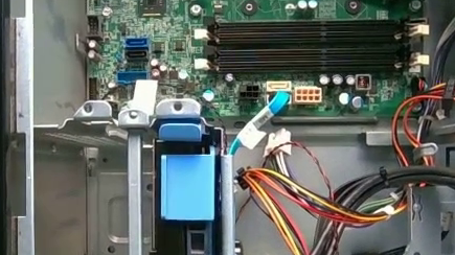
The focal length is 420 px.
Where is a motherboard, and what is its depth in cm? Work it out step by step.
Position in the image: (232, 7)
Endpoints: (88, 15), (423, 15)
Apparent span = 423 − 88 = 335 px
Physical span ≈ 24.1 cm
Depth = focal length × physical span ÷ apparent span = 420 × 24.1 ÷ 335 = 30.2 cm
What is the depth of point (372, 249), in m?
0.310
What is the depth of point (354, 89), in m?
0.292
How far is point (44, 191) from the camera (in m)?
0.234
